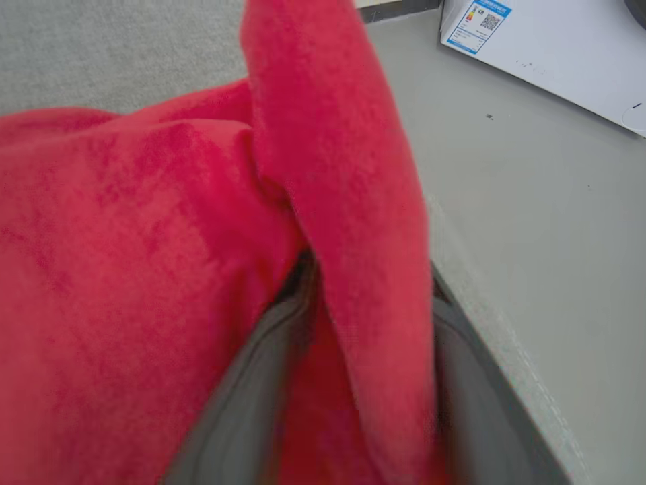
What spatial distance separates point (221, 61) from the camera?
14.2cm

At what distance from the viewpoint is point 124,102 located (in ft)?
0.405

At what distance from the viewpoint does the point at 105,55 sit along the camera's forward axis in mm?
129

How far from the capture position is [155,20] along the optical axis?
0.462ft

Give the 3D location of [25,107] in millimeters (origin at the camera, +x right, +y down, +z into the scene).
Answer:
(-100, -45, 115)

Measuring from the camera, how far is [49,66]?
122 mm

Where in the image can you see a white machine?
[567,60]

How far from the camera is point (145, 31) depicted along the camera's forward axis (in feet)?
0.451

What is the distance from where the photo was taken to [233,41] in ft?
0.487

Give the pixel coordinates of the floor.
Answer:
[601,270]

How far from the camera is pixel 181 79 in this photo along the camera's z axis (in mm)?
134
